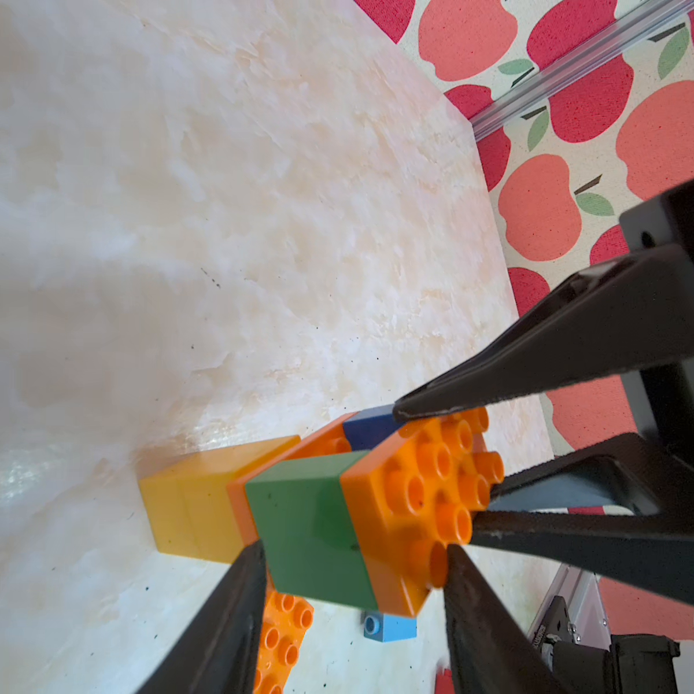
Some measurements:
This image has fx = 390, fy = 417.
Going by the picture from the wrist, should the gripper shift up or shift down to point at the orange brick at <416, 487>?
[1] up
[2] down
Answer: 1
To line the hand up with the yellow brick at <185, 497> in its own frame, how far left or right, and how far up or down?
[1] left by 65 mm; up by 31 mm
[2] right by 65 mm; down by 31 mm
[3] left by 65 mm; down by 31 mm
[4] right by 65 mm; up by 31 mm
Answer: 3
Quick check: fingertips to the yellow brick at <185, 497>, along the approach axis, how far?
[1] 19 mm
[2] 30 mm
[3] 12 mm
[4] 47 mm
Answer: 4
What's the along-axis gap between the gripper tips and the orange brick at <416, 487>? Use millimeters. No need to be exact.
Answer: 6 mm.
